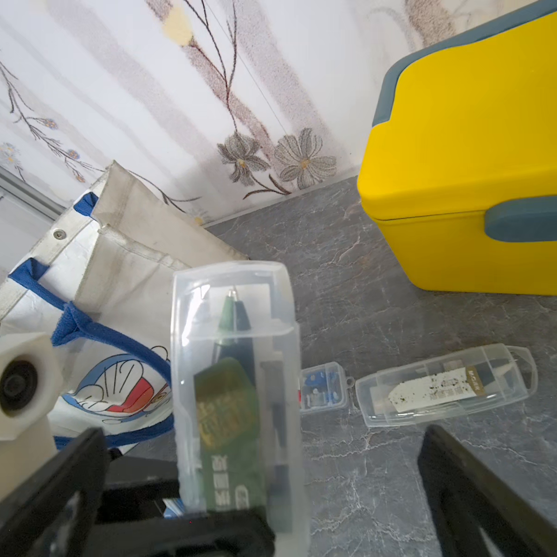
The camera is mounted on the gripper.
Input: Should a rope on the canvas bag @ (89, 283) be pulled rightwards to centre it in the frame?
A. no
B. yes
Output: B. yes
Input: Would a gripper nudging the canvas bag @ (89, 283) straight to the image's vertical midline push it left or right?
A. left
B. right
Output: B. right
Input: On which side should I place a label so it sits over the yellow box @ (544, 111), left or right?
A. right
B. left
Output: A. right
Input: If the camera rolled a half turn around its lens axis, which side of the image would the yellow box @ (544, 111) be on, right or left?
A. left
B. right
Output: A. left
